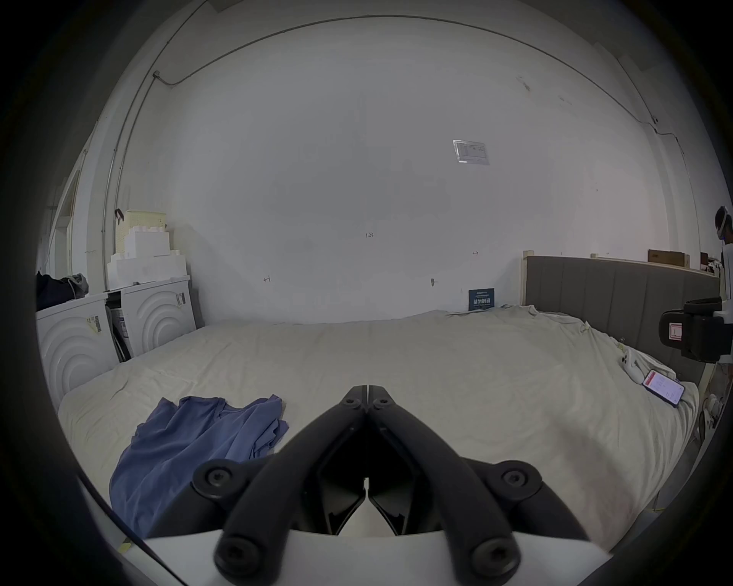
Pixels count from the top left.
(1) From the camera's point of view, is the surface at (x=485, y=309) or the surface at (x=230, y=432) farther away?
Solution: The surface at (x=485, y=309).
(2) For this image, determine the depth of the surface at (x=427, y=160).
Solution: 107 cm.
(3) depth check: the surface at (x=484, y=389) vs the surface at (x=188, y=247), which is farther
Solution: The surface at (x=188, y=247).
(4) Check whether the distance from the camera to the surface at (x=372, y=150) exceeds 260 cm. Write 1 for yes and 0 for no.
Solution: 0
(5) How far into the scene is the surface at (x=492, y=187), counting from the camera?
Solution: 107 cm.
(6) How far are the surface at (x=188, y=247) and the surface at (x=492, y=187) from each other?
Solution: 210 cm.
